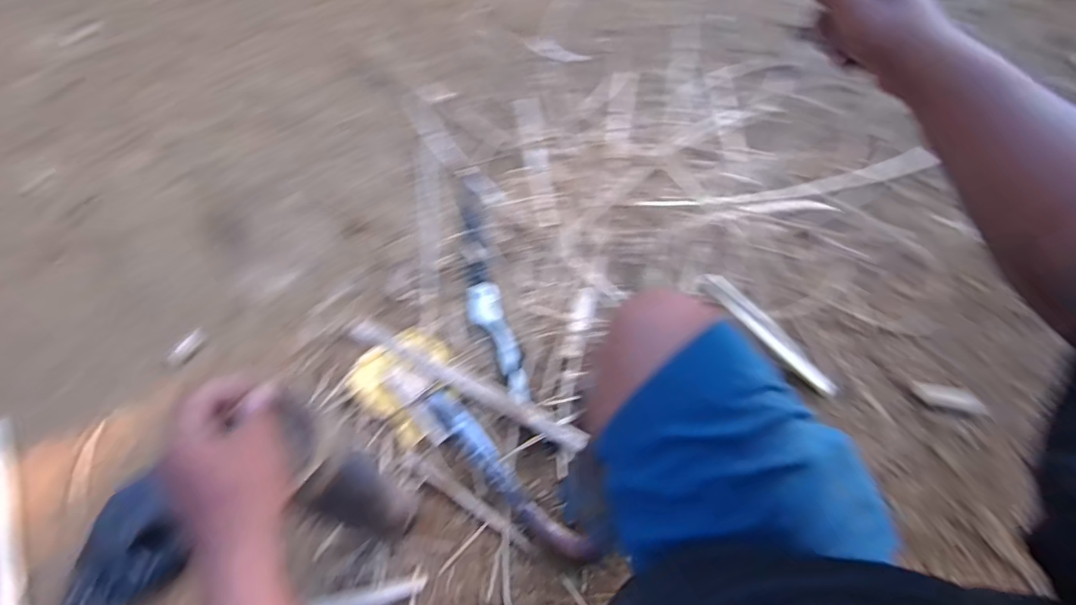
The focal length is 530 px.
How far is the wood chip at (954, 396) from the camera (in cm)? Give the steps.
Edges: (911, 391), (986, 406)
Actual size ≈ 13.7 cm
Size in the image = √((986 − 911)² + (406 − 391)²) = 76 px
Distance from the camera = focal length × actual size ÷ size in the image = 530 × 13.7 ÷ 76 = 95.5 cm
